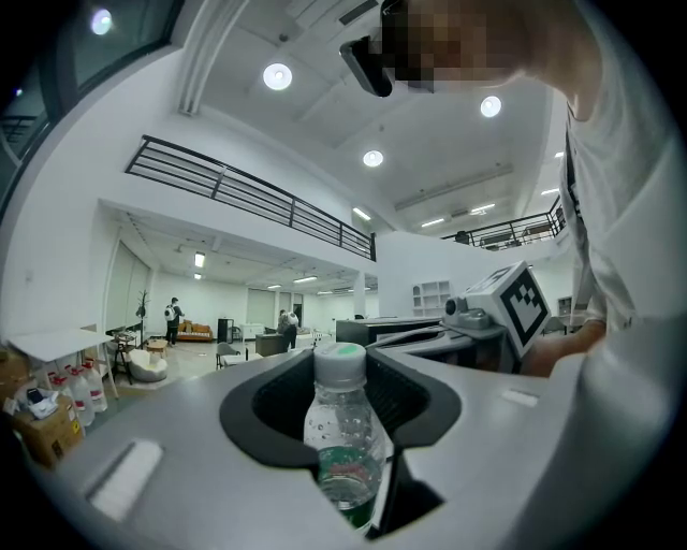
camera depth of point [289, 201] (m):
3.29
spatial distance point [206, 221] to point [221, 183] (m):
0.86
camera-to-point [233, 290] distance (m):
5.97
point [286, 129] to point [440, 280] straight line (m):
5.11
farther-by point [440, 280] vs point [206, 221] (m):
1.80
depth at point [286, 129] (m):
2.79
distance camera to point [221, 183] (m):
2.20
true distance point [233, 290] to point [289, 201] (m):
4.81
